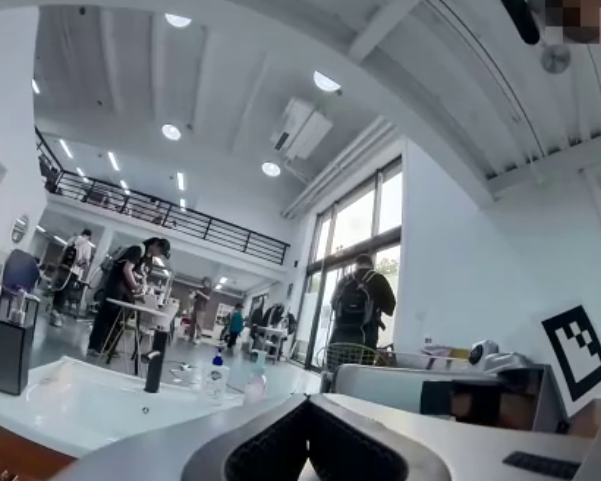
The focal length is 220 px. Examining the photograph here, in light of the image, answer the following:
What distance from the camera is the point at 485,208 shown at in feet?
6.47

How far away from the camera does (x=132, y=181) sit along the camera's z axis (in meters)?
6.42

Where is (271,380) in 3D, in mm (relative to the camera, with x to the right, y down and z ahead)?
(-421, 1959, 2714)

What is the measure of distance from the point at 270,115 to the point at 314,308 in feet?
16.20

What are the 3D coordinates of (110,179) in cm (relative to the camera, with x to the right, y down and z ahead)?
(-629.7, -231.1, 625.2)

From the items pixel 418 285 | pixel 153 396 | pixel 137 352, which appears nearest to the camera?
pixel 153 396

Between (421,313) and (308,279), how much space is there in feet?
12.46

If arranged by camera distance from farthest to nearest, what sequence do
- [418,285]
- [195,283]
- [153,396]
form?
1. [195,283]
2. [418,285]
3. [153,396]

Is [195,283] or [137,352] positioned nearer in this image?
[137,352]

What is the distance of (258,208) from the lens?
7.25 meters

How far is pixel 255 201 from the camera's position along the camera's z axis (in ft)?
23.86

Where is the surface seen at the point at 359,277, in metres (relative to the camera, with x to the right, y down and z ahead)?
(0.538, 0.329, 1.946)

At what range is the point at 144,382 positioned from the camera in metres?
0.48

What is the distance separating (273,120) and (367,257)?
4.88 metres

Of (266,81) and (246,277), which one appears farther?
(246,277)

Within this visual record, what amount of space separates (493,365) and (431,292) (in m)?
2.56

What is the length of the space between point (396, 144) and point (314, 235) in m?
3.27

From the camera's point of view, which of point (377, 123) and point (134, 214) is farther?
point (134, 214)

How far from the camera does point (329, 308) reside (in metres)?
4.46

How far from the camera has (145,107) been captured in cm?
574.0

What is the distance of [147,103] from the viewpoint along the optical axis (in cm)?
564.6

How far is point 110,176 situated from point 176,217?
10.391 feet

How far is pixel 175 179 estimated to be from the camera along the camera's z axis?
666.2cm
